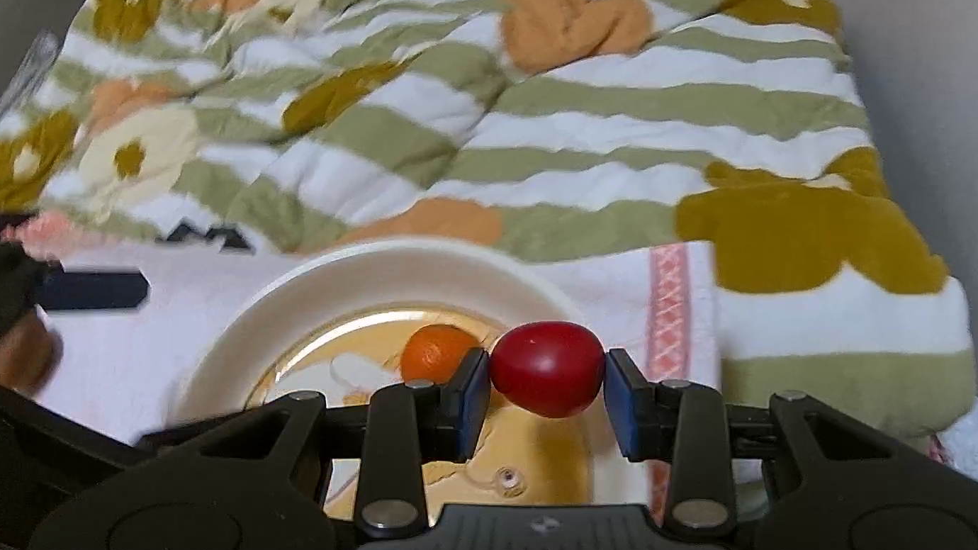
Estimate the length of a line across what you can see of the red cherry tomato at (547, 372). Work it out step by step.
True size ≈ 2.6 cm
Edge pixels: (547, 322), (547, 417)
Apparent size = 417 - 322 = 95 px
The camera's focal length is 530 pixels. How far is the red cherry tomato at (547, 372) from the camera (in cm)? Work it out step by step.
Distance from the camera = focal length × true size / apparent size = 530 × 2.6 / 95 = 14.5 cm
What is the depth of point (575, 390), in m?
0.132
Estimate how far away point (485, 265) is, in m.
0.223
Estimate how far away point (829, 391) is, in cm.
30.5
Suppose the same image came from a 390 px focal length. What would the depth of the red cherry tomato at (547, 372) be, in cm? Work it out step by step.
Distance from the camera = focal length × true size / apparent size = 390 × 2.6 / 95 = 10.7 cm
